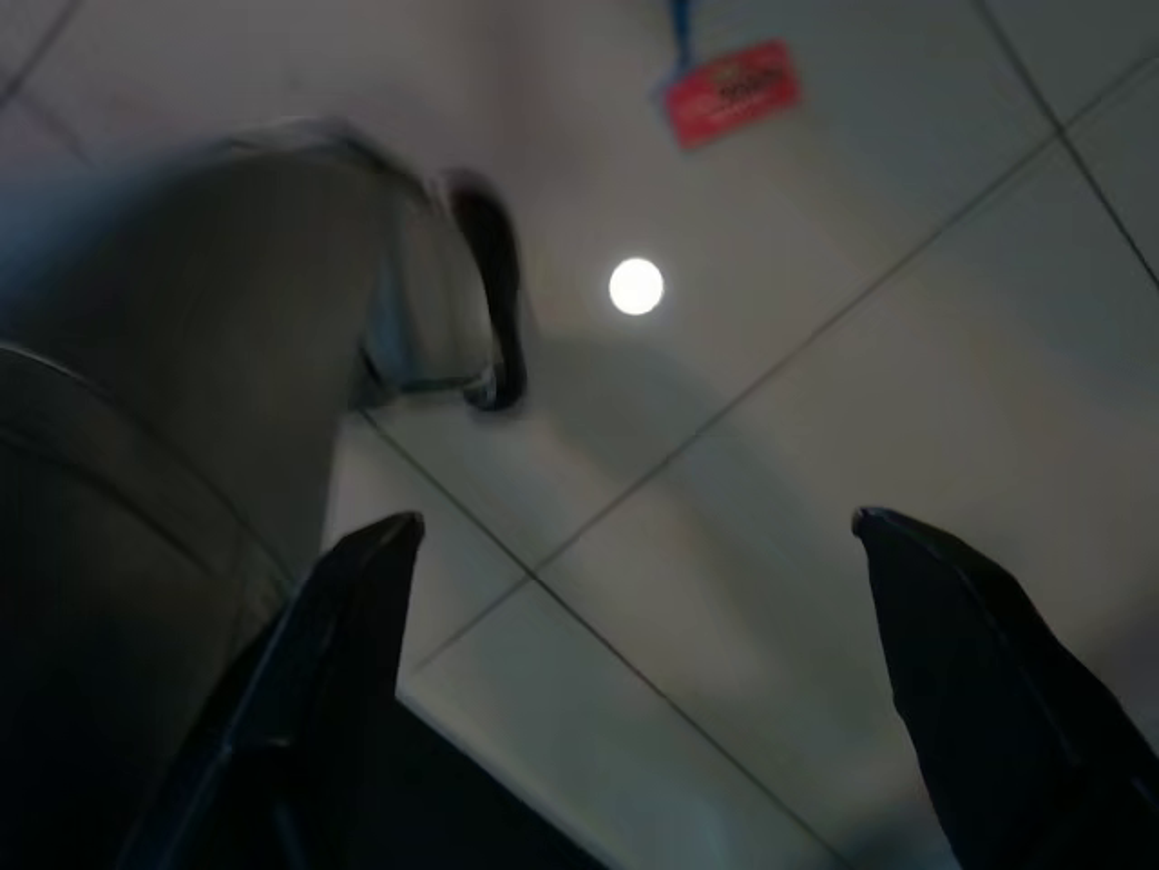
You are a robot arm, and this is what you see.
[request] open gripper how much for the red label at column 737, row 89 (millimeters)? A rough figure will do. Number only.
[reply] 52
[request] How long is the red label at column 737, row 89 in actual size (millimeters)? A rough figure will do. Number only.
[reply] 99
